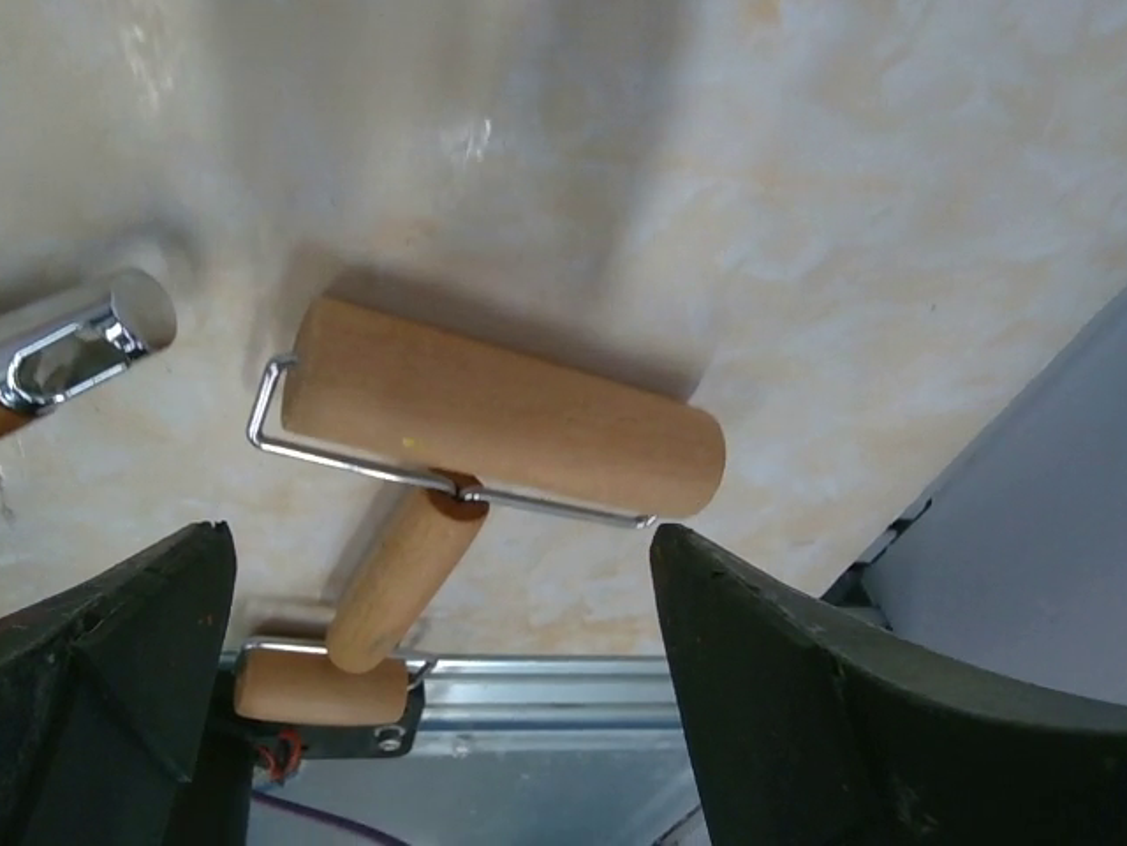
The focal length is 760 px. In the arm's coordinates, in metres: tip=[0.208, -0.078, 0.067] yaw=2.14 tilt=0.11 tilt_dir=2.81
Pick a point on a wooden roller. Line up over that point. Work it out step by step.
Wooden roller: at (407, 392)
Where the gripper would land: (427, 434)
Gap right in the picture ≈ -0.004 m
Gap up in the picture ≈ 0.009 m
Picture right, in the arm's axes = (cos(yaw), sin(yaw)) = (cos(2.14), sin(2.14)) = (-0.539, 0.842)
Picture up, in the arm's axes = (-sin(yaw), cos(yaw)) = (-0.842, -0.539)
Move = gap right × picture right + gap up × picture up = -0.004 × (-0.539, 0.842) + 0.009 × (-0.842, -0.539) = (-0.005, -0.008) m
Target = tip + move = (0.208, -0.078) + (-0.005, -0.008) = (0.203, -0.086) m
Length of the move = √((-0.005)² + (-0.008)²) = 0.009 m
Lined up before moving (within 0.02 m)? 0.009 < 0.02, so yes
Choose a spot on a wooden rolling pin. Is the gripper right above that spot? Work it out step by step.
Wooden rolling pin: at (432, 527)
Where the gripper would land: (427, 434)
Gap right in the picture ≈ 0.002 m
Gap up in the picture ≈ -0.044 m
Picture right, in the arm's axes = (cos(yaw), sin(yaw)) = (cos(2.14), sin(2.14)) = (-0.539, 0.842)
Picture up, in the arm's axes = (-sin(yaw), cos(yaw)) = (-0.842, -0.539)
Move = gap right × picture right + gap up × picture up = 0.002 × (-0.539, 0.842) + (-0.044) × (-0.842, -0.539) = (0.036, 0.025) m
Target = tip + move = (0.208, -0.078) + (0.036, 0.025) = (0.244, -0.053) m
Length of the move = √(0.036² + 0.025²) = 0.044 m
Lined up (within 0.02 m)? 0.044 ≥ 0.02, so no
